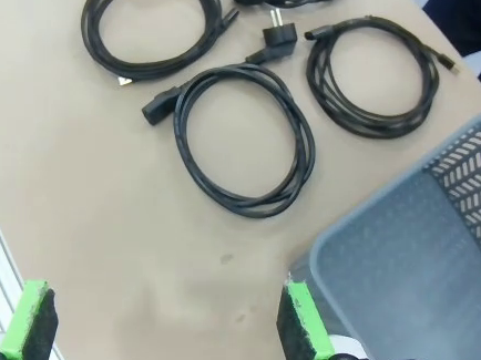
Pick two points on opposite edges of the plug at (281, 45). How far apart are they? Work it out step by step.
True span ≈ 3.7 cm
Edge pixels: (263, 36), (293, 51)
Span in the image = √((293 − 263)² + (51 − 36)²) = 34 px
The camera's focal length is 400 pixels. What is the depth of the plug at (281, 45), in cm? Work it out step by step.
Distance from the camera = focal length × true span / span in the image = 400 × 3.7 / 34 = 43.5 cm
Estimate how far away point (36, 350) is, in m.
0.100
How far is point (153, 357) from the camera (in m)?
0.351
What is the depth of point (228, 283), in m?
0.375
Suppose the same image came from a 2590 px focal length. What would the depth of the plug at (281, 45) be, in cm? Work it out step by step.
Distance from the camera = focal length × true span / span in the image = 2590 × 3.7 / 34 = 281.9 cm
